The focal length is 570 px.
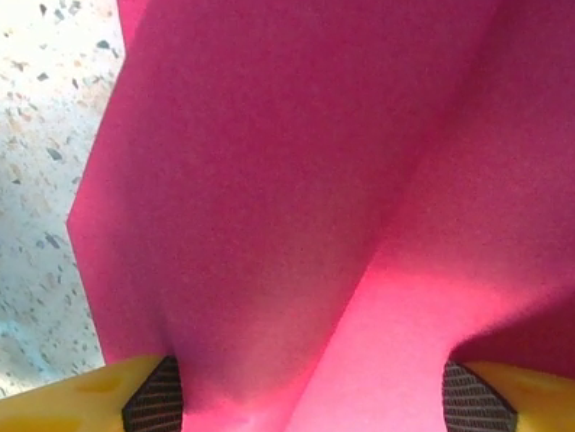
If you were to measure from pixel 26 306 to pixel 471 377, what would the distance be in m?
0.13

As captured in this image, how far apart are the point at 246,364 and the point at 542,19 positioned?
0.232ft

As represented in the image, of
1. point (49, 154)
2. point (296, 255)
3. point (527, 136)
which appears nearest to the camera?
point (527, 136)

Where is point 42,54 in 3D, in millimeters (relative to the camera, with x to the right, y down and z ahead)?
(-47, -31, 108)

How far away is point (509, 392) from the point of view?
7.5 centimetres

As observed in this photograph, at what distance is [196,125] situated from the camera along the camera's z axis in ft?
0.27

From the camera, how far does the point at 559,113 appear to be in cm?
6.4

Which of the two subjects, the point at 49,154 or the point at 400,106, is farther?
the point at 49,154

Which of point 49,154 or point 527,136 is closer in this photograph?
point 527,136

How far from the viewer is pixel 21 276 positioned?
0.515 ft

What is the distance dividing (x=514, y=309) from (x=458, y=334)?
10 millimetres

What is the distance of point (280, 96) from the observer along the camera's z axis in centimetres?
7.7

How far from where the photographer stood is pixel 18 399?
0.08m

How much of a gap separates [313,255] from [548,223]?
0.03 m

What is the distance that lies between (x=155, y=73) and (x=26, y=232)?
0.08 metres

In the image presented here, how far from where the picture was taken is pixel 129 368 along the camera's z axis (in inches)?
3.36

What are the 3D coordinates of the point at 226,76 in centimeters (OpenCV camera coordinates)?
(-0.8, -2.0, 7.9)

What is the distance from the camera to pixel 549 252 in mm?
73

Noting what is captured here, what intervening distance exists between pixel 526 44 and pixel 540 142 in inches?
0.48

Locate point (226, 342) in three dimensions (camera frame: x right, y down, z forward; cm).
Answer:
(-1.0, 2.1, 9.9)

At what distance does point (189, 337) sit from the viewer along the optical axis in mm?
102

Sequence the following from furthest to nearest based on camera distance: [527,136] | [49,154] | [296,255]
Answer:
[49,154] → [296,255] → [527,136]

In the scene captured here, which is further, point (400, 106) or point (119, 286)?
point (119, 286)
